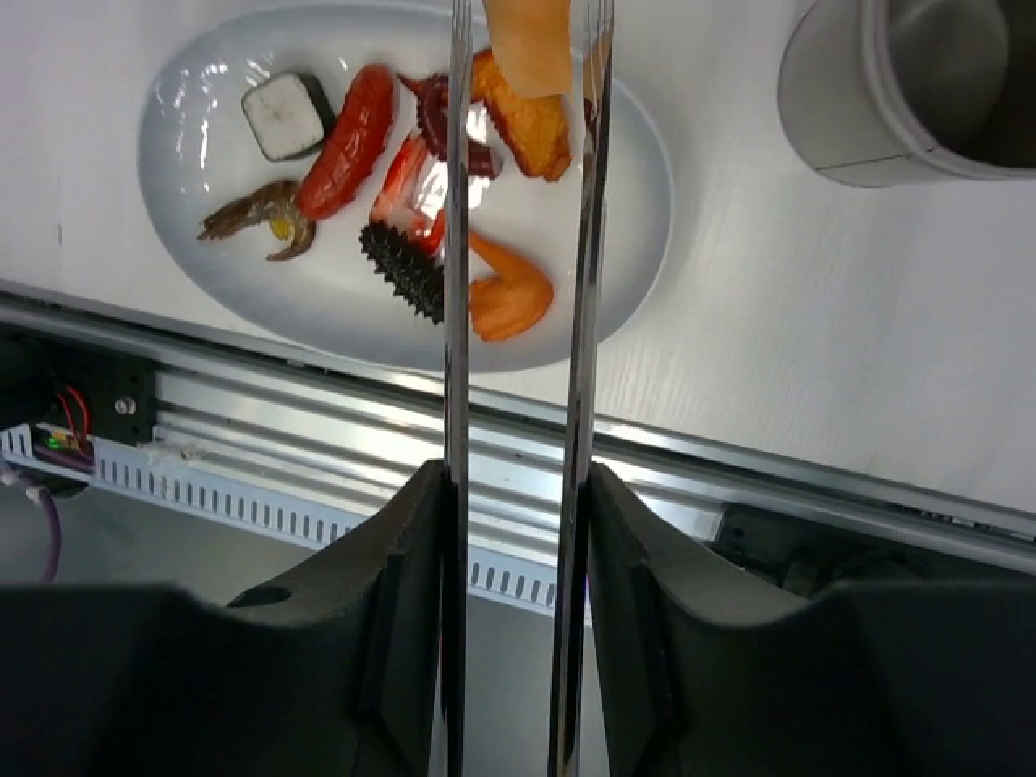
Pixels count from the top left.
the red sausage seen at x=353, y=146 real width (inches): 1
max dimension of the red sausage seen at x=353, y=146 (inches): 4
the shrimp seen at x=271, y=203 depth from viewpoint (inches): 15
